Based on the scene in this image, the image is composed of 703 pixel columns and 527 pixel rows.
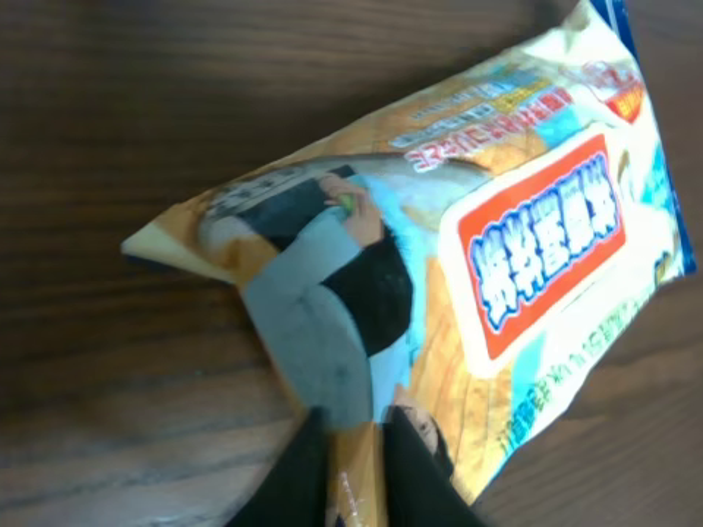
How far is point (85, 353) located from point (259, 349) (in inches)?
1.88

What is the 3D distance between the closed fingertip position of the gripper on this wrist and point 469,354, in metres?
0.041

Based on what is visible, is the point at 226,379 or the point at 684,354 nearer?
the point at 226,379

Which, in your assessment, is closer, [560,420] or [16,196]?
[16,196]

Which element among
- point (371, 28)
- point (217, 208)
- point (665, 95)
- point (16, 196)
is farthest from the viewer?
point (665, 95)

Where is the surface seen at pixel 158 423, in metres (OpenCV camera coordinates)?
(-0.054, 0.045, 0.132)

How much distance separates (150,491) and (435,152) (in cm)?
12.0

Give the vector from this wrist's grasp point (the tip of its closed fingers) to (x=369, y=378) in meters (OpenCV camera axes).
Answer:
(0.005, -0.011, 0.001)

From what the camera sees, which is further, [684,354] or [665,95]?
[665,95]

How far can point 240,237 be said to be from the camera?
0.098 meters

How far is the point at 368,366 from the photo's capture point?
0.096 metres

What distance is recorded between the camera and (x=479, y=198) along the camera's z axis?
0.124 meters

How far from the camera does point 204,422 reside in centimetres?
13.7

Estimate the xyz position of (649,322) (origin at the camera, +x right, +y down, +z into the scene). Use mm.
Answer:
(148, 29, 235)

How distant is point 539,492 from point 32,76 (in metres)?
0.226

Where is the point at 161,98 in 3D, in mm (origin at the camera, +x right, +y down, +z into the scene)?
(-57, -50, 143)

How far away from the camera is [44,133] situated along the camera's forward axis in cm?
12.8

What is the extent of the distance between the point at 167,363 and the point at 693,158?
0.296 m

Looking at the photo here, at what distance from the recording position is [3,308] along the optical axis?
0.391 ft

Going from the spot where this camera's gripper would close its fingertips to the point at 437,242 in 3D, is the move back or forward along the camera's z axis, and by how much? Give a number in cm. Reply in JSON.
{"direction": "forward", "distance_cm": 1.7}

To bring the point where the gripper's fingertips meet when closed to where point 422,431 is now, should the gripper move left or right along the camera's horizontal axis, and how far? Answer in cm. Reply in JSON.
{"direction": "right", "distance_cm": 1.7}

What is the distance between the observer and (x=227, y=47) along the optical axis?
154mm

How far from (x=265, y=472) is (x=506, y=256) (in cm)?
8.6

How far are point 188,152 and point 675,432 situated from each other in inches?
10.14

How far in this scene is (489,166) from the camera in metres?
0.131

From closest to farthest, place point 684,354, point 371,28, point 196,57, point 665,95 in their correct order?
point 196,57 → point 371,28 → point 684,354 → point 665,95

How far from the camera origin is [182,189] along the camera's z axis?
143mm
